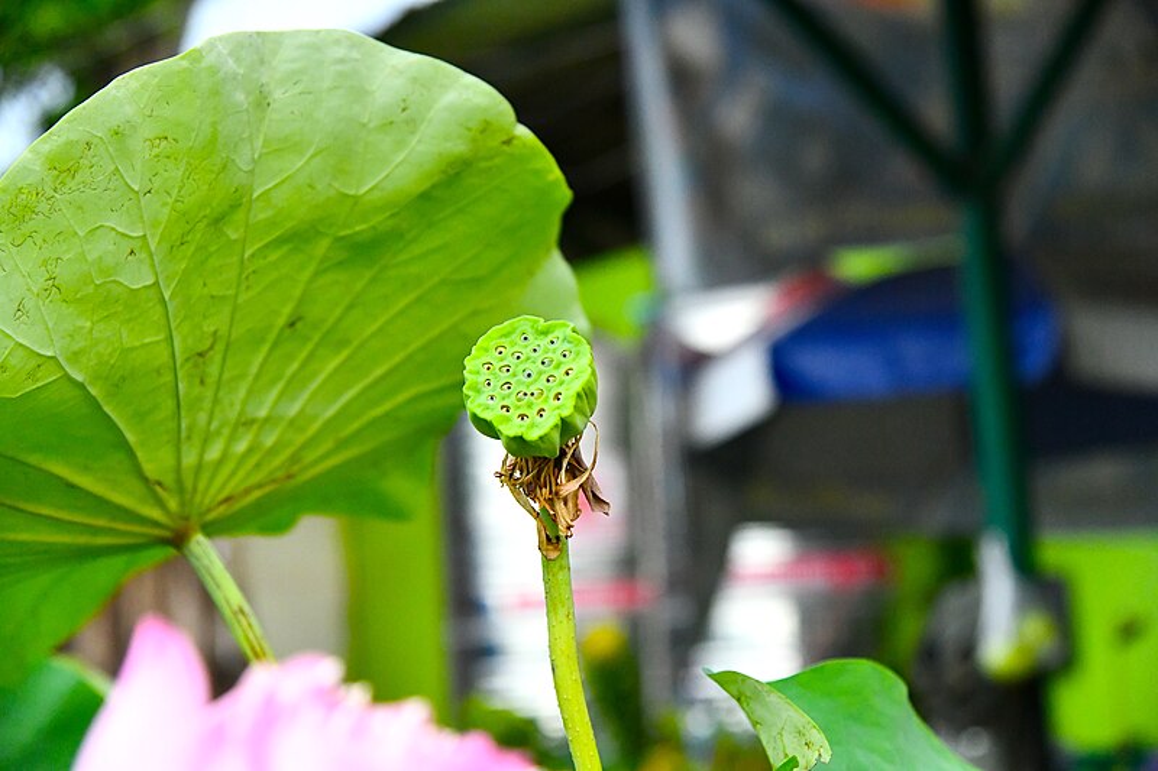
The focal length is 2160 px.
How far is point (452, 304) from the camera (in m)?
1.21
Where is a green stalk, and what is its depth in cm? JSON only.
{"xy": [227, 598], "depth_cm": 116.8}
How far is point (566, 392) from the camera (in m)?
0.93
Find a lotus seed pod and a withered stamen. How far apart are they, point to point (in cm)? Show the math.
Lotus seed pod: pixel (530, 385), depth ≈ 94.2 cm
Withered stamen: pixel (555, 489), depth ≈ 94.6 cm
Offset in the image plane ≈ 4.7 cm
Depth offset = 94.6 − 94.2 = 0.4 cm
Straight-line distance = √(offset in the image plane² + depth offset²) = √(4.7² + 0.4²) = 4.7 cm
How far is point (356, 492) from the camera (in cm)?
141.9
